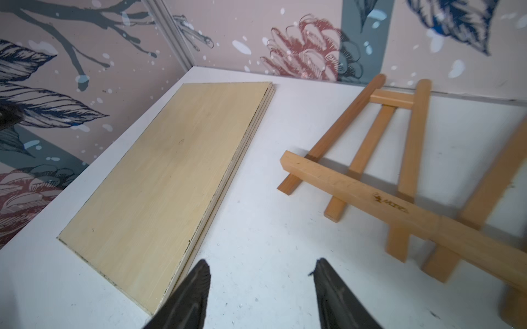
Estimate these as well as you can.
how much left or right till im lined up with the board at (134, 230)
Measure in cm. Use signs: + is right. -23.0
Compute the depth of the board at (134, 230) in camera coordinates. Measure in cm. 33.0
